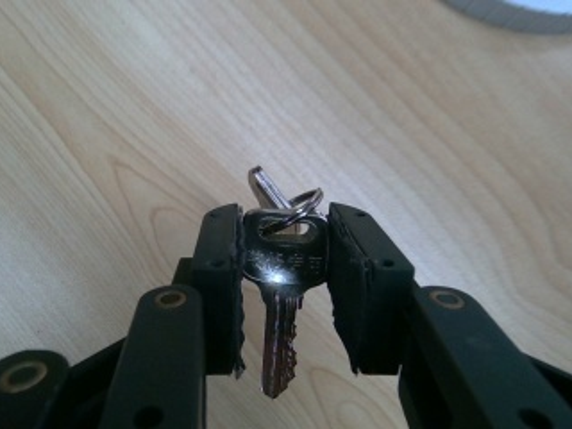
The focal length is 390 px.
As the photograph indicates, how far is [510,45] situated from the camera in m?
0.201

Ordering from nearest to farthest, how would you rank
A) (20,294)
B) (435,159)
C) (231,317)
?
(231,317) < (20,294) < (435,159)

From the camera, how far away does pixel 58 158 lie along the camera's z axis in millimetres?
168

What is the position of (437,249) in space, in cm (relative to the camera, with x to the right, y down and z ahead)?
(6.9, 1.6, 18.6)

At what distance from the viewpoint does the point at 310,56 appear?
7.38 inches

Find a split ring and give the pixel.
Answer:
(301, 202)

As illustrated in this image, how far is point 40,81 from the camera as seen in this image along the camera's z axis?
6.71 inches

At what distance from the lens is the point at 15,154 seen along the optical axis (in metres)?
0.166

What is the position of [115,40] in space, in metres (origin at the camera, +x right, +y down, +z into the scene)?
(-0.081, -0.083, 0.177)

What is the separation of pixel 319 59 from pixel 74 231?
0.457ft

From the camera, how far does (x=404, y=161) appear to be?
0.618 ft

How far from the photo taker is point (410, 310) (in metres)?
0.075

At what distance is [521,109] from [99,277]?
0.214m

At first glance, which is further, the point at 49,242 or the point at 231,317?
the point at 49,242

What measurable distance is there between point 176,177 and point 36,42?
9.3 cm

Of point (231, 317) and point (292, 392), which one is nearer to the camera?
point (231, 317)

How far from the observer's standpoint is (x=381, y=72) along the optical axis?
0.191 m

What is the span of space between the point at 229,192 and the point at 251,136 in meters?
0.028
